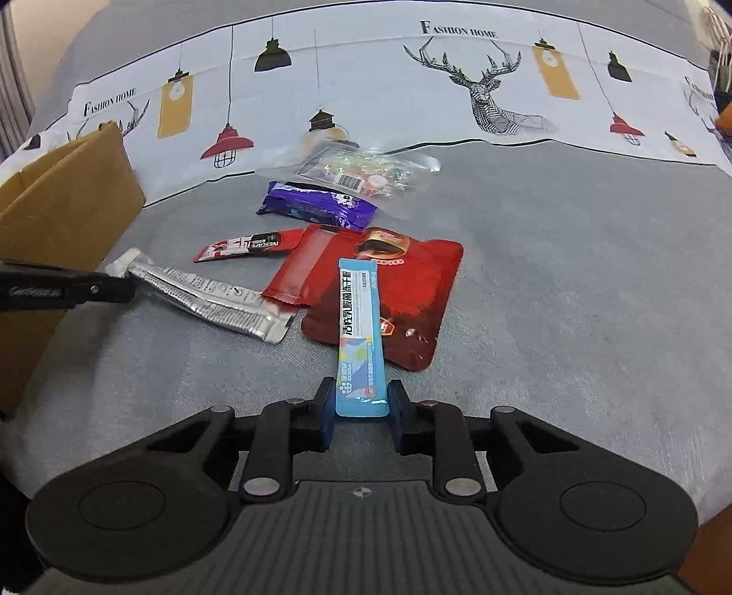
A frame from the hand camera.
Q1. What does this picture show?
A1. A black gripper is over a grey tablecloth with several packets and sachets on it, next to a cardboard box.

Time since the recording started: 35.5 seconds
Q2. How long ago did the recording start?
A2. The recording started 35.5 seconds ago.

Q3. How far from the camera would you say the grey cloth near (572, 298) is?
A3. 202 millimeters

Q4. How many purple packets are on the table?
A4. There is one purple packet on the table.

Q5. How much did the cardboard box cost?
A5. Can't tell from the photo.

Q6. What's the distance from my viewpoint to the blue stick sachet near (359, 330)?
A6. 179 millimeters

